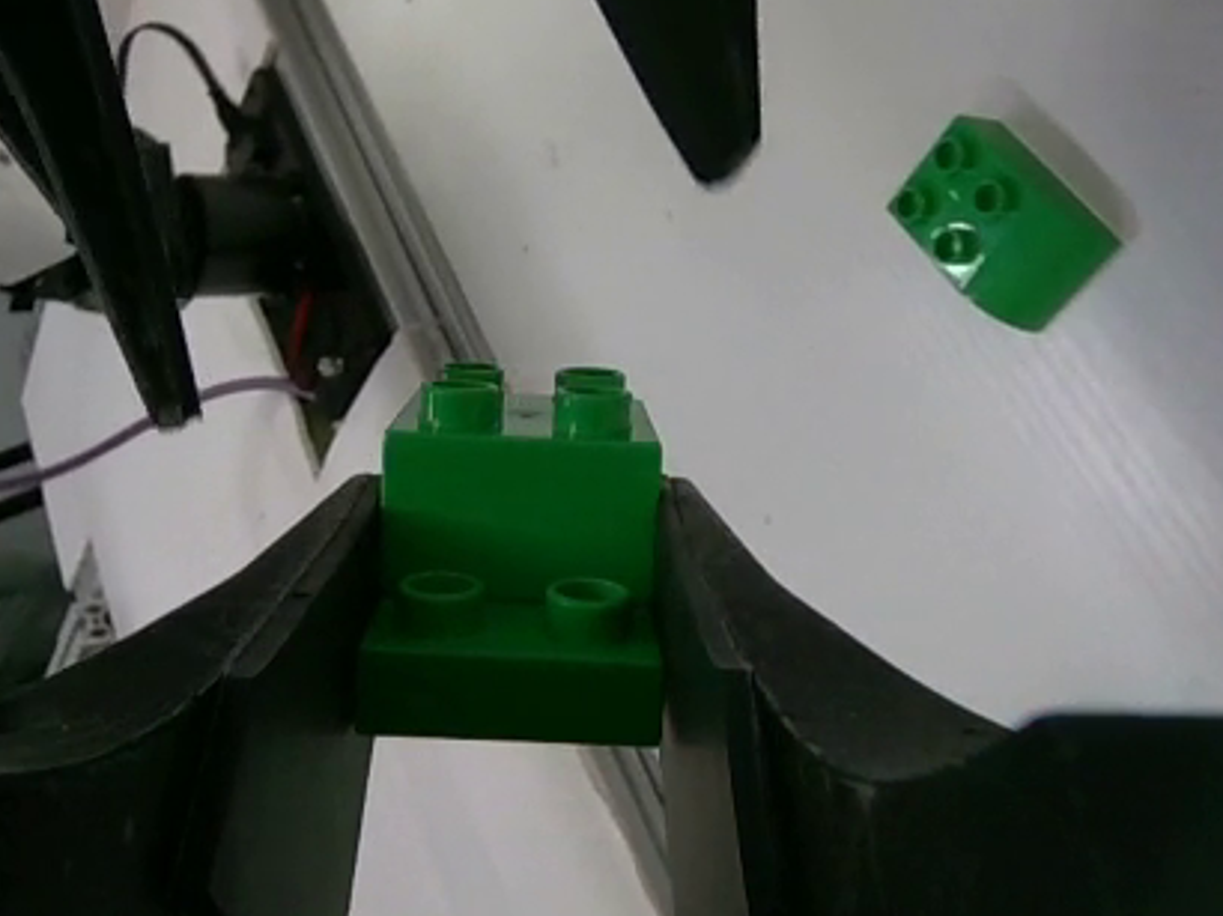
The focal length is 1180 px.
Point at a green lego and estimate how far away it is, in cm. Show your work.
Location: (1006, 231)
Edge pixels: (928, 152), (1073, 298)
Span in pixels = sqrt((1073 - 928)**2 + (298 - 152)**2) = 206 px
Real span ~ 5.1 cm
Distance = focal length * real span / span in pixels = 1180 * 5.1 / 206 = 29.2 cm
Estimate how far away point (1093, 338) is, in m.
0.29
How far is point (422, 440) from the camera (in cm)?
13.2
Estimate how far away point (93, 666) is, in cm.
8.5
